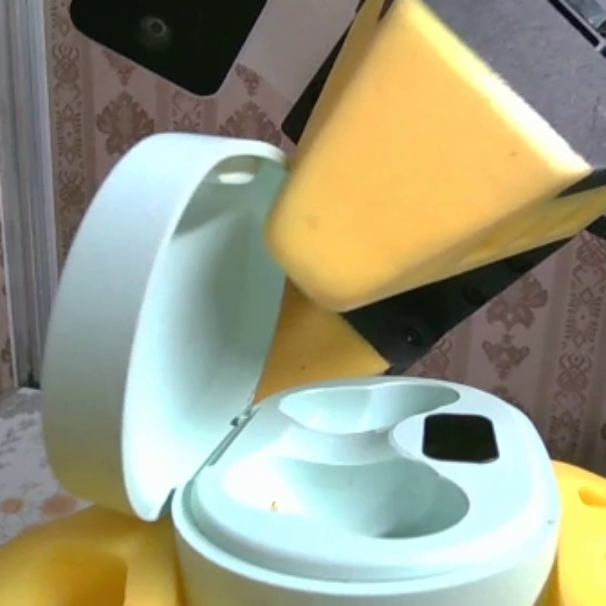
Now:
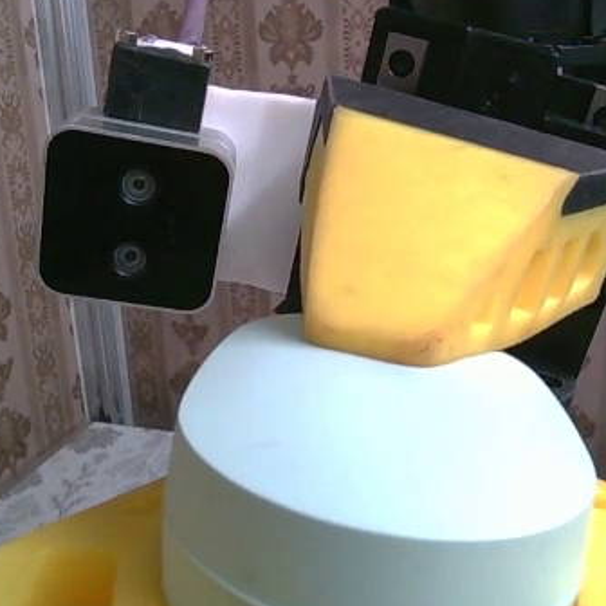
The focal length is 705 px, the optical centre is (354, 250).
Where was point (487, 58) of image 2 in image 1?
moved
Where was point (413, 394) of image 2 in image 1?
moved
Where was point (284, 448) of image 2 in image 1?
moved
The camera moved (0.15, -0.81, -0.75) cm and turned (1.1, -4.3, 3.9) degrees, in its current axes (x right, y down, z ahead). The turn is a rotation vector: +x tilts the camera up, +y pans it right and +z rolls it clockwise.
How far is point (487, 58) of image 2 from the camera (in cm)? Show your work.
Match in image 1: it moved, so can't triangulate
Estimated depth ≈ 14.5 cm
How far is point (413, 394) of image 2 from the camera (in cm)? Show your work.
Match in image 1: it moved, so can't triangulate
Estimated depth ≈ 7.0 cm
